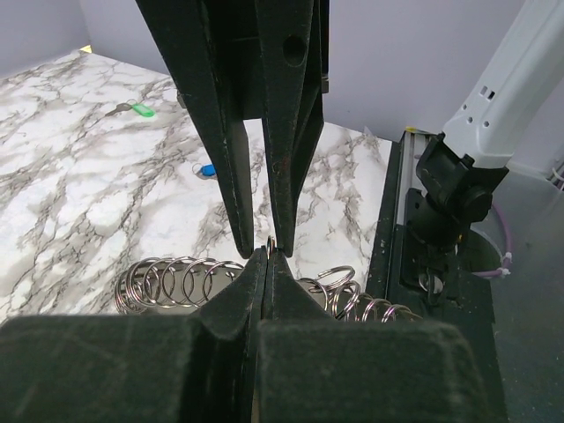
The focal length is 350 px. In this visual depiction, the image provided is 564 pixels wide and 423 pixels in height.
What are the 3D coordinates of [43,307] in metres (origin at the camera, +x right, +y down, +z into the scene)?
(-0.234, 0.090, 0.332)

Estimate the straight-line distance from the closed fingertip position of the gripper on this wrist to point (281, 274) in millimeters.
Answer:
37

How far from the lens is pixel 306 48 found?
0.381 ft

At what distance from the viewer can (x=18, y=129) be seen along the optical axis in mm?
523

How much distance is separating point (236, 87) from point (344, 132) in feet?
1.788

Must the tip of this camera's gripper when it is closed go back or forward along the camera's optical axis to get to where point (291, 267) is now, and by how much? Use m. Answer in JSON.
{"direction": "forward", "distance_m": 0.266}

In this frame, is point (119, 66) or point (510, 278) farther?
point (119, 66)

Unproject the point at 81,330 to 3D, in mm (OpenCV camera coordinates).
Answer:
(-20, 11, 33)

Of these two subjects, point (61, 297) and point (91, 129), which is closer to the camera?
point (61, 297)

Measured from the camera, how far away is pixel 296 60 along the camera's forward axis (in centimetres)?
11.8

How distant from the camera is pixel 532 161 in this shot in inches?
25.84

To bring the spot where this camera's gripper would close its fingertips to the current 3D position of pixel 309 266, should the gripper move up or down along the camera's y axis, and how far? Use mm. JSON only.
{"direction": "down", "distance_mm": 43}

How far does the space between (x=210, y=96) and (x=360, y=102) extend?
24.88 inches

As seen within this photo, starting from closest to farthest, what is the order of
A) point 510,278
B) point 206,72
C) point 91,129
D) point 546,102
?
point 206,72, point 510,278, point 91,129, point 546,102

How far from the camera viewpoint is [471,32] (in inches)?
22.54

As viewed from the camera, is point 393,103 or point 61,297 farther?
point 393,103

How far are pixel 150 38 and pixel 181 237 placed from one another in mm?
554

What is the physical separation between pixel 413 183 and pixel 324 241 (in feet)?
0.742

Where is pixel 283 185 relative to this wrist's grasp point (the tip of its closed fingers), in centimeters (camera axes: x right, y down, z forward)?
(0.6, -3.1, -1.4)

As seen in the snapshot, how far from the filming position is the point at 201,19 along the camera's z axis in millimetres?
112

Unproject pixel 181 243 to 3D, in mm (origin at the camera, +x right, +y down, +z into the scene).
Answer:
(-124, 34, 415)

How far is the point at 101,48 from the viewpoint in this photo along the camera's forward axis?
0.798m

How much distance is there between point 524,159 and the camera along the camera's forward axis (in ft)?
2.167

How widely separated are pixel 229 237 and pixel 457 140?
28.5cm

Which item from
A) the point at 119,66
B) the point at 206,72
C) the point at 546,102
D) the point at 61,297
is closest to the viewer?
the point at 206,72

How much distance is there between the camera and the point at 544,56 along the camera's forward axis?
288 mm

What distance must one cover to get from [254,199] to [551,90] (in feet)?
1.147
